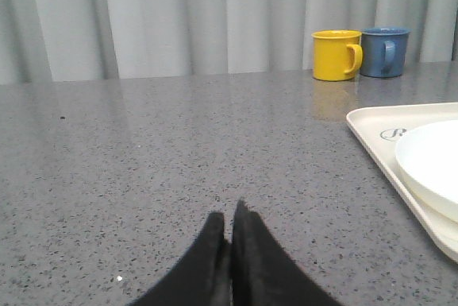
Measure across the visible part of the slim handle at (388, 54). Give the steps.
Real size ≈ 4.4 cm
Edge pixels: (387, 70), (390, 40)
Size in pixels = sqrt((390 - 387)^2 + (70 - 40)^2) = 30 px
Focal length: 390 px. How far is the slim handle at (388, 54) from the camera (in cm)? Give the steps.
Distance from the camera = focal length * real size / size in pixels = 390 * 4.4 / 30 = 57.2 cm
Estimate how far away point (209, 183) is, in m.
0.324
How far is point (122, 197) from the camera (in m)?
0.312
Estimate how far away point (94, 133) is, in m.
0.451
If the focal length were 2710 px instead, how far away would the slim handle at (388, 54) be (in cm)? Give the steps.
Distance from the camera = focal length * real size / size in pixels = 2710 * 4.4 / 30 = 397.5 cm
